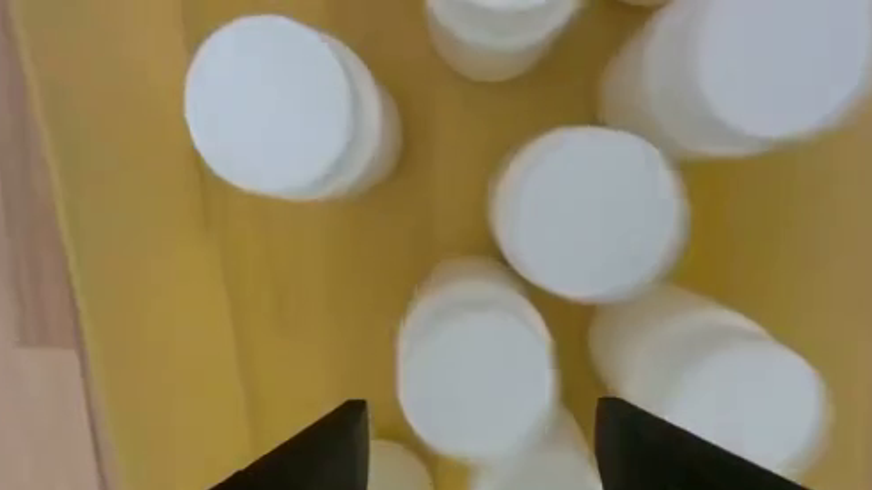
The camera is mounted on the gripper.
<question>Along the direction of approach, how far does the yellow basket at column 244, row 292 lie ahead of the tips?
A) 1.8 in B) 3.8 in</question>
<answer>B)</answer>
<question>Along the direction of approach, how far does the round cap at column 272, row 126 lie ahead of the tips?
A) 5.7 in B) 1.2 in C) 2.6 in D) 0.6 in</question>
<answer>B)</answer>
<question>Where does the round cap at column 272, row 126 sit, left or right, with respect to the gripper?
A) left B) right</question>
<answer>A)</answer>
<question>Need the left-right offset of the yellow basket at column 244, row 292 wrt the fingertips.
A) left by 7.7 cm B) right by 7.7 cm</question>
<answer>A)</answer>
